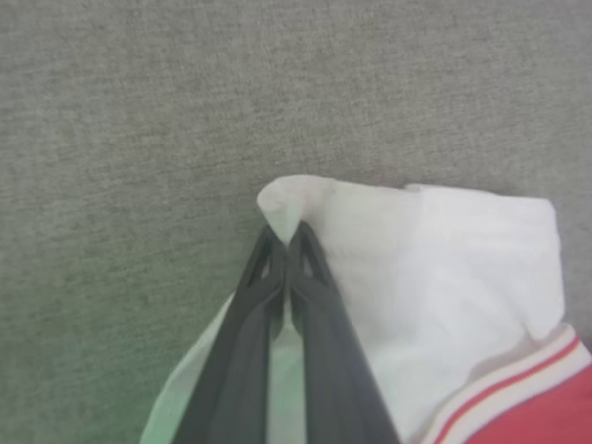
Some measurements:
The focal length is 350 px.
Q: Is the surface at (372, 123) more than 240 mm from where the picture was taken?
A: No
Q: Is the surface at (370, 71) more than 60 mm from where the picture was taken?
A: Yes
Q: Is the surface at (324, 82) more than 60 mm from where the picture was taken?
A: Yes
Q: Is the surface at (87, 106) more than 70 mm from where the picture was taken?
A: Yes
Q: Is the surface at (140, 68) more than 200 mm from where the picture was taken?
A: No
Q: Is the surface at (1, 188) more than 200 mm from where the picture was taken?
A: No
